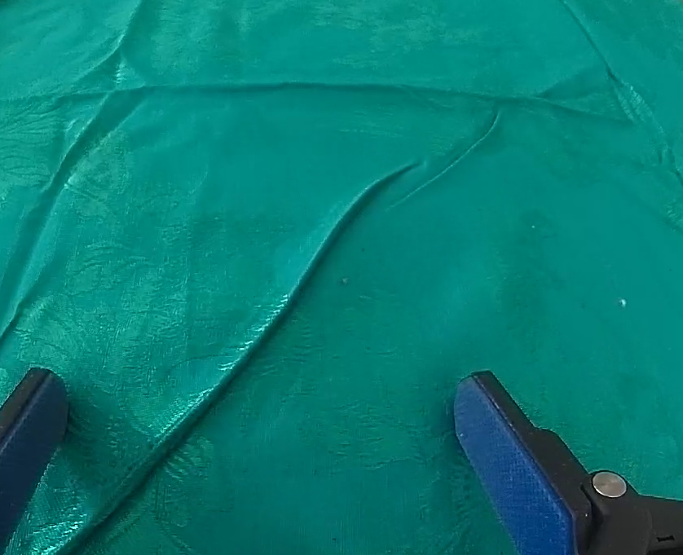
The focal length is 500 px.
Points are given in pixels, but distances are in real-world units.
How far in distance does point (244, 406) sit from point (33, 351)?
0.057 m

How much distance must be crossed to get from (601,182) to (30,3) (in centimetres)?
29.1

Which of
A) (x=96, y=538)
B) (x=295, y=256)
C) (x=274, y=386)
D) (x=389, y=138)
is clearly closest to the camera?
(x=96, y=538)

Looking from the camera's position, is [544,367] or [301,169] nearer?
[544,367]

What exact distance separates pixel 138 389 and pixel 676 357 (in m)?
0.157

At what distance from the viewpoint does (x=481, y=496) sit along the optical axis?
0.108 metres

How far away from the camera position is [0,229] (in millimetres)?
128

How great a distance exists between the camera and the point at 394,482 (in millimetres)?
108

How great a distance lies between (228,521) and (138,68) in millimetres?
167

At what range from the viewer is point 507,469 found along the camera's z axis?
0.296 feet

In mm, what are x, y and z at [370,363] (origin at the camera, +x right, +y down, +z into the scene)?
(7, 21, 122)

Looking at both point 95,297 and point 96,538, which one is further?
point 95,297

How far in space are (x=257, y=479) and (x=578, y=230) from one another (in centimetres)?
12.5

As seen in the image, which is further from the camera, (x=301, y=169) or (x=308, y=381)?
(x=301, y=169)

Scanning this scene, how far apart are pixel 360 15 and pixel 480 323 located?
158 mm

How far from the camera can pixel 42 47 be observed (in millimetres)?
180

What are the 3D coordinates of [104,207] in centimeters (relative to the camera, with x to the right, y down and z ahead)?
(-7.0, -2.1, 13.7)

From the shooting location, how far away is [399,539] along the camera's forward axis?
0.101 m

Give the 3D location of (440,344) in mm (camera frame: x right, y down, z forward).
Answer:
(26, 17, 128)

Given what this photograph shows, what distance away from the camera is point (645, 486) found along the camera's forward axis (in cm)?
11.1

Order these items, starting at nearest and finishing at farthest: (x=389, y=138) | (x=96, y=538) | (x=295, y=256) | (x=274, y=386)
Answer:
1. (x=96, y=538)
2. (x=274, y=386)
3. (x=295, y=256)
4. (x=389, y=138)

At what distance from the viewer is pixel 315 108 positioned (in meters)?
0.170

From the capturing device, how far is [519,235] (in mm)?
150
